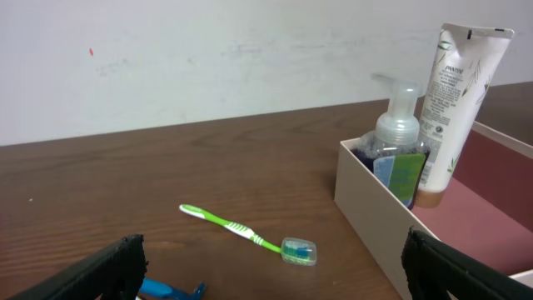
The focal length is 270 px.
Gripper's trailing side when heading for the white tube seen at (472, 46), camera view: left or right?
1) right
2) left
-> 2) left
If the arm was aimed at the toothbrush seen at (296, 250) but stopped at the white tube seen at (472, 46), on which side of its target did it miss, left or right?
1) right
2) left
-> 1) right
